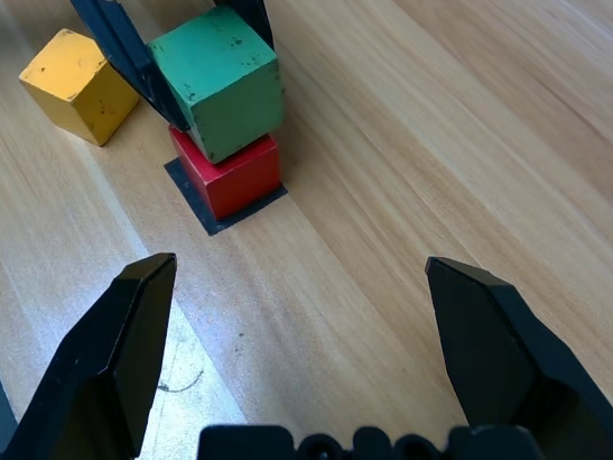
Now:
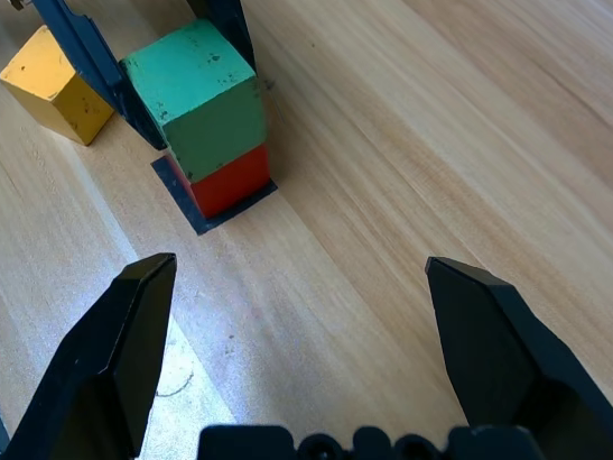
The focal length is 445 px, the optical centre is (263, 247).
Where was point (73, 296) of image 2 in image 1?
[86, 293]
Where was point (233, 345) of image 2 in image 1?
[243, 343]
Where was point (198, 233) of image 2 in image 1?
[210, 234]
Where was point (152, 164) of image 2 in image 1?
[166, 166]
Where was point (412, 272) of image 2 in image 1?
[416, 274]
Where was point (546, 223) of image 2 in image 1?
[545, 231]
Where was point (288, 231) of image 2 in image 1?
[297, 234]
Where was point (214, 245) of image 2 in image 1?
[225, 245]
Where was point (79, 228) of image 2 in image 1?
[92, 226]
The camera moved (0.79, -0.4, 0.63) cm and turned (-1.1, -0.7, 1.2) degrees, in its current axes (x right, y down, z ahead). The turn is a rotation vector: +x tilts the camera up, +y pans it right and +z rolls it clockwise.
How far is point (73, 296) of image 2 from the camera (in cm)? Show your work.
Same point in image 1: (86, 293)
Lens distortion: small
Corrected for the turn = (86, 293) rotated by (1.1, 0.7, -1.2) degrees = (93, 288)
Disparity in x = 93 - 73 = 20 px
Pixels from centre = 93 - 263 = -170 px
Depth = (focal length · move right - pixels from centre · move ahead) / disparity = (445 · 0.79 - (-170) · 0.63) / 20 = (351.55 - (-107.1)) / 20 = 458.65 / 20 = 22.9 cm
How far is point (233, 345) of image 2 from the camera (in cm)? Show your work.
Same point in image 1: (243, 343)
Lens distortion: small
Corrected for the turn = (243, 343) rotated by (1.1, 0.7, -1.2) degrees = (250, 334)
Disparity in x = 250 - 233 = 17 px
Pixels from centre = 250 - 263 = -13 px
Depth = (focal length · move right - pixels from centre · move ahead) / disparity = (445 · 0.79 - (-13) · 0.63) / 17 = (351.55 - (-8.19)) / 17 = 359.74 / 17 = 21.2 cm
